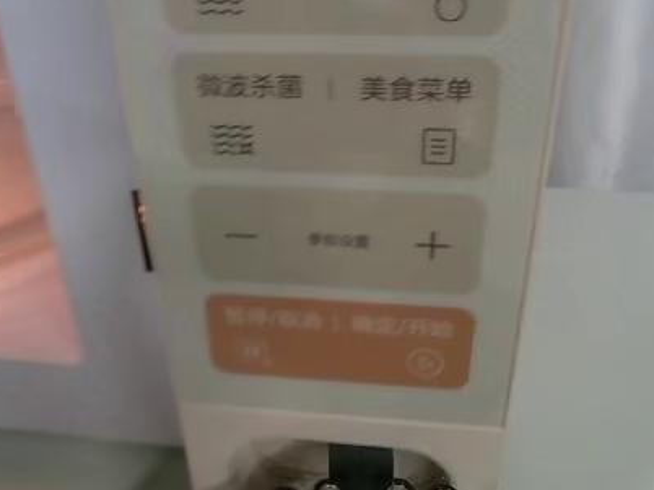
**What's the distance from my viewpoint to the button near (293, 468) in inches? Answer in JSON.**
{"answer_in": 6.7}

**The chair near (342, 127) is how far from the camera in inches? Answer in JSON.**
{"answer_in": null}

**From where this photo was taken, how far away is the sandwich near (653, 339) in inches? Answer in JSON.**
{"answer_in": null}

